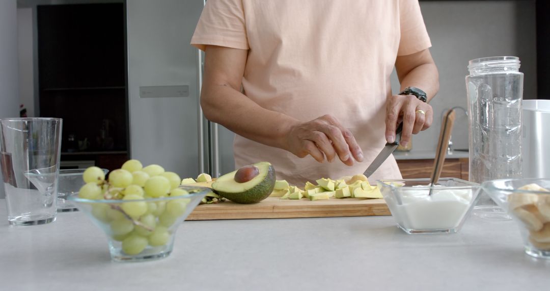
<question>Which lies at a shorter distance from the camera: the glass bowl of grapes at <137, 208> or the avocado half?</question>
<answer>The glass bowl of grapes, I think.</answer>
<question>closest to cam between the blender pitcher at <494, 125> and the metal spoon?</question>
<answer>The nearer one is the metal spoon.</answer>
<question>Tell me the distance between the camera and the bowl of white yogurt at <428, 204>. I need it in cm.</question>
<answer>It's roughly 100.9 cm from the lens.</answer>
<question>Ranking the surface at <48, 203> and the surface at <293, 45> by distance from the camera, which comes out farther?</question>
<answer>The surface at <293, 45>, by depth.</answer>
